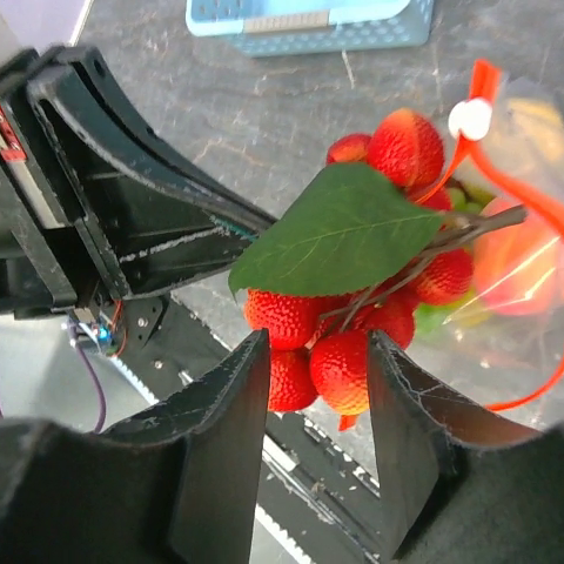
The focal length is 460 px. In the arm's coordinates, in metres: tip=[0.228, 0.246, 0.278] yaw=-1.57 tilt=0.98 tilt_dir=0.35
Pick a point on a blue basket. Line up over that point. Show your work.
Blue basket: pixel (261, 28)
Where the gripper would land: (397, 317)
Error right in the picture ~ -0.143 m
Error up in the picture ~ 0.225 m
Picture right, in the arm's axes = (cos(yaw), sin(yaw)) = (cos(-1.57), sin(-1.57)) = (0.001, -1.000)
Picture up, in the arm's axes = (-sin(yaw), cos(yaw)) = (1.000, 0.001)
Move = error right * picture right + error up * picture up = -0.143 * (0.001, -1.000) + 0.225 * (1.000, 0.001) = (0.225, 0.143) m
New position = tip + move = (0.228, 0.246) + (0.225, 0.143) = (0.453, 0.389) m
Length of the move = sqrt(0.225**2 + 0.143**2) = 0.267 m
Lined up before the move (within 0.02 m)? 0.267 >= 0.02, so no
